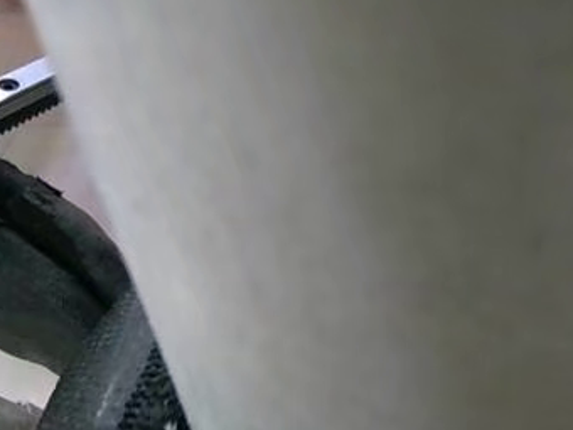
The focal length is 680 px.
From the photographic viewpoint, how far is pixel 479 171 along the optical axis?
47 millimetres

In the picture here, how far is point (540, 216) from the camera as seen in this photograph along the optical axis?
0.160 ft

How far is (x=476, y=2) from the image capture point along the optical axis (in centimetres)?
4.0

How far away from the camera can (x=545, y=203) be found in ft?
0.158

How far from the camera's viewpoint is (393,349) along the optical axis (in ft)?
0.185

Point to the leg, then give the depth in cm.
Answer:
(427, 149), 4.6 cm

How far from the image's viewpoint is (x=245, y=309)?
5.7 cm

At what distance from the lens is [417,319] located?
0.055 metres

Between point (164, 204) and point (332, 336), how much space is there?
0.056 ft

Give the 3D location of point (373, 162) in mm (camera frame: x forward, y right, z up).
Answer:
(47, 6, 4)

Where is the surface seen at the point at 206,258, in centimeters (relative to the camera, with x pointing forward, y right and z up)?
(5.6, -0.6, -0.3)

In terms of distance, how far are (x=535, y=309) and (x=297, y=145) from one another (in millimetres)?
23

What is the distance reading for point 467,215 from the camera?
4.9 centimetres
